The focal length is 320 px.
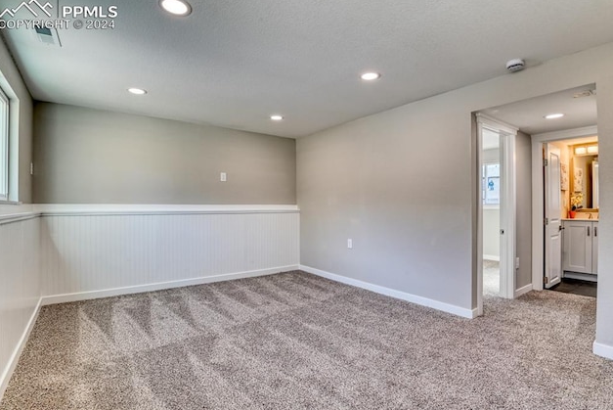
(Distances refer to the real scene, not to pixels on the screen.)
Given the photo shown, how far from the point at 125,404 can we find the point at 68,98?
3.09 meters

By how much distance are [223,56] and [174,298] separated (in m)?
2.65

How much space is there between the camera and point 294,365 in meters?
2.11

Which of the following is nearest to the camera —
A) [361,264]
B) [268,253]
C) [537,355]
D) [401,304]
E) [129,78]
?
[537,355]

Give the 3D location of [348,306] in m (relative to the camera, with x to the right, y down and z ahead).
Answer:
(0.44, 1.06, 3.29)

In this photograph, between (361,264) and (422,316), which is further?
(361,264)

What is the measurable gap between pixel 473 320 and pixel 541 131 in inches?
96.9

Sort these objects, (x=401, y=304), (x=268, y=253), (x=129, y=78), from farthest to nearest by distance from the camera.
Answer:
(x=268, y=253) > (x=401, y=304) > (x=129, y=78)

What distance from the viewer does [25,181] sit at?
2975 mm

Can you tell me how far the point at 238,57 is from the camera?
2370 millimetres

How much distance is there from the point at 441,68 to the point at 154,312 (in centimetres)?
342

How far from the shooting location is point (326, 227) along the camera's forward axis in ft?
15.3

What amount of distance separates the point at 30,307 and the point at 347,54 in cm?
336

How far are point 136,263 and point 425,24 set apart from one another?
3842mm

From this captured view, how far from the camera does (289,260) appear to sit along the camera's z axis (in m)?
5.10

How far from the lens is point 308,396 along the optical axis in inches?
69.8

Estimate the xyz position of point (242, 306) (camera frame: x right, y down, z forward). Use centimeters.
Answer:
(-67, 107, 332)

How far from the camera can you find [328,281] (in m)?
4.39

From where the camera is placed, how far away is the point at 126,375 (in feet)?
6.55

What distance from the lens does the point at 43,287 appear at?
335 centimetres

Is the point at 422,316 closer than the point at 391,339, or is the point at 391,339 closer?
the point at 391,339

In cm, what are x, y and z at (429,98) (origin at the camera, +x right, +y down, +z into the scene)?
(127, -109, 324)

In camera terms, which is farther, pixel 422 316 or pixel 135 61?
pixel 422 316
